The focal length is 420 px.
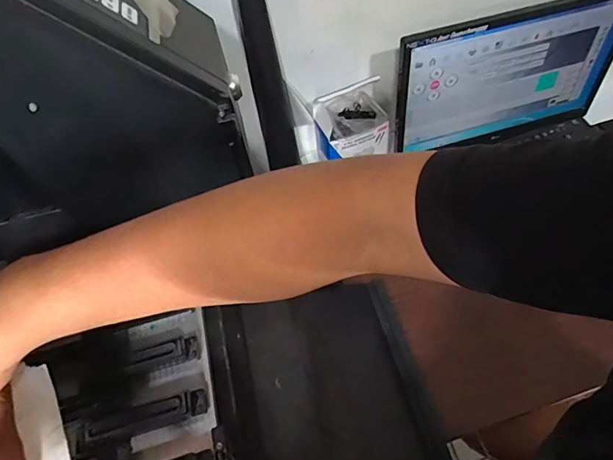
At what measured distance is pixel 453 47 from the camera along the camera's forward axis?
0.650 meters

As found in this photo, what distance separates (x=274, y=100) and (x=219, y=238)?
1.732 ft

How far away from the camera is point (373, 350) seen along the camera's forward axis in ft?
2.235

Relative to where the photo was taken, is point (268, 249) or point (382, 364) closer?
point (268, 249)

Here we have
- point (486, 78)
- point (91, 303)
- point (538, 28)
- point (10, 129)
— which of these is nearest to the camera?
point (91, 303)

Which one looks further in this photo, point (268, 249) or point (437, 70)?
point (437, 70)

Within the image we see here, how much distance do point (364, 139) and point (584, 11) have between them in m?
0.412

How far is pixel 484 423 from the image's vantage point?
72.6 cm

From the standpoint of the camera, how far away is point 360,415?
2.034 ft

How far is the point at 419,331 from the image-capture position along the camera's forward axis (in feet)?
2.449

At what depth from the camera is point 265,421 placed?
51.9 cm

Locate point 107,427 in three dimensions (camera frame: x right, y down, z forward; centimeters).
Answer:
(-18.3, 18.2, 40.5)

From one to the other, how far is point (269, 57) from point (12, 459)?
1.939 ft

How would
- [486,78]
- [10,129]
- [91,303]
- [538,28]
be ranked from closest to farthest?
[91,303], [10,129], [538,28], [486,78]

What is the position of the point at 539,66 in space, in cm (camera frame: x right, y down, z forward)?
(42.6, -29.9, 74.4)

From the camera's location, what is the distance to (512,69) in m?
0.724

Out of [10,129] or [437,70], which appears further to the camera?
[437,70]

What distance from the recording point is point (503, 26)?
0.641 metres

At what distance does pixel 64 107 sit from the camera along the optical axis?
377mm

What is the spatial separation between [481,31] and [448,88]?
10.2 cm

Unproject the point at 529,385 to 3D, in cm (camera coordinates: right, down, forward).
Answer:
(38.1, 26.4, 70.8)

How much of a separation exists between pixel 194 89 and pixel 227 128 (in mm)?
48

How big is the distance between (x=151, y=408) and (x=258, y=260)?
237mm
